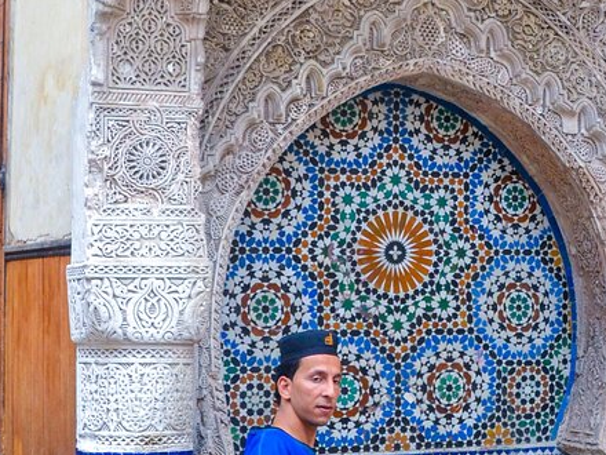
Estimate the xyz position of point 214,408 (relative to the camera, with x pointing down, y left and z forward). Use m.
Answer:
(0.53, 0.26, 4.52)

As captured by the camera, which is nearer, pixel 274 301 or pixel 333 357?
pixel 333 357

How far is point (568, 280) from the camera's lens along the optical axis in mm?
5158

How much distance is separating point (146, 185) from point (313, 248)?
756 millimetres

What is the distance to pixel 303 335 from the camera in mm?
3787

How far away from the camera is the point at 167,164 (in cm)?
430

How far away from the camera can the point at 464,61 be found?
4880 millimetres

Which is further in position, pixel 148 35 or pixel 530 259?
pixel 530 259

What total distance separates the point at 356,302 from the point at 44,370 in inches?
39.3

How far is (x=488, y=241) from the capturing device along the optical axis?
5.06 metres

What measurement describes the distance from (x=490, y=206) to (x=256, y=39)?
1.01 meters

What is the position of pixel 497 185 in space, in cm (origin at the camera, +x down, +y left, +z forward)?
(-14, -65, 510)

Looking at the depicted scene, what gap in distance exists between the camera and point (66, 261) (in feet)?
15.0

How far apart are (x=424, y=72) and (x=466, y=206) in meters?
0.50

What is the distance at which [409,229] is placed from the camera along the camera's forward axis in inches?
196

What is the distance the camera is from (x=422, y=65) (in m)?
4.82

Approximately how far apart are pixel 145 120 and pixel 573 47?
1.54m

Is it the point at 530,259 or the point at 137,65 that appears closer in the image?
the point at 137,65

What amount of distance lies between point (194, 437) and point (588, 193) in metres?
1.53

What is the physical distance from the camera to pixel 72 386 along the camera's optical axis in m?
4.53

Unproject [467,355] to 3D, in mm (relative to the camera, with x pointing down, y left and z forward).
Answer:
(419, -541, 5015)
